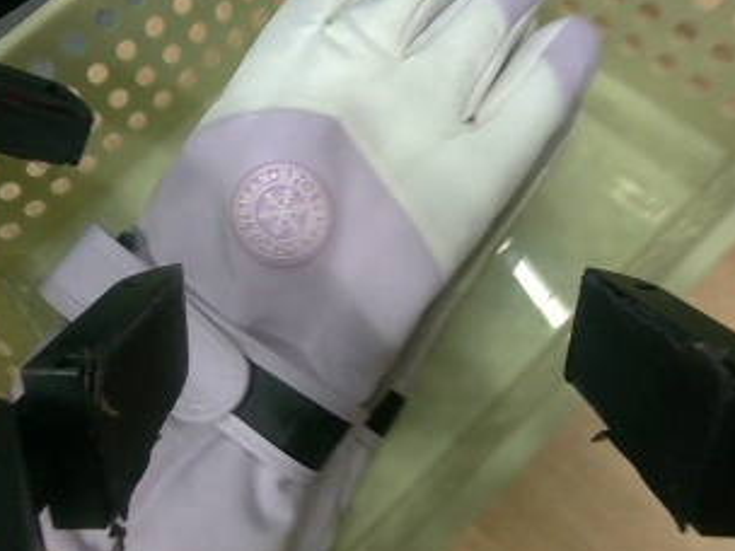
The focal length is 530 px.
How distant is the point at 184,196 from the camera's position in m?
0.161

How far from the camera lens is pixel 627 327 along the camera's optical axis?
0.277 feet

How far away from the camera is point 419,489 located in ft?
0.588

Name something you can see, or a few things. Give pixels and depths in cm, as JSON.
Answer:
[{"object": "glove", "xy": [346, 228], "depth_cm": 15.6}]

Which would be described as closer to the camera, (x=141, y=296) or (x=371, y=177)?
(x=141, y=296)

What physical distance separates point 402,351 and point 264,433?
0.153ft

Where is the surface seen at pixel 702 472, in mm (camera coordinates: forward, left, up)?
(71, -43, -25)

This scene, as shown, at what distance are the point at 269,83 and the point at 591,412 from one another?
0.161 metres

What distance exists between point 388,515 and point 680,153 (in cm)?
18.5

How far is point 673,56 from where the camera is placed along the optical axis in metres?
0.211

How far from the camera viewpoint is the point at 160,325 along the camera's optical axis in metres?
0.079

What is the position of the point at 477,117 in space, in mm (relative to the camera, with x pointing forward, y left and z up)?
(164, -33, 48)

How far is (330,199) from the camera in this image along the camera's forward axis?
0.156 m

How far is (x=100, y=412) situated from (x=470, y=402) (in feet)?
0.514

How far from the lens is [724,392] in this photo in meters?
0.067

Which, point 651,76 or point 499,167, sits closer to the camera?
point 499,167

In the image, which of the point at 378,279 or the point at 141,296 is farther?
the point at 378,279

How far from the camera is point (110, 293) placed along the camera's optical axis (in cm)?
7.9
